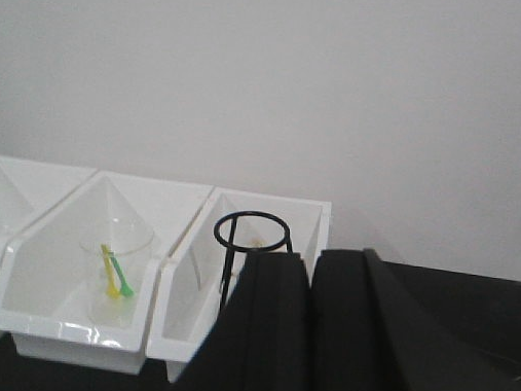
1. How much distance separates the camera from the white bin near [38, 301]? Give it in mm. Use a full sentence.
The z-distance from the camera to the white bin near [38, 301] is 547 mm.
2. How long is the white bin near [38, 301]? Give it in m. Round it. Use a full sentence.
The longest measurement of the white bin near [38, 301] is around 0.24 m.
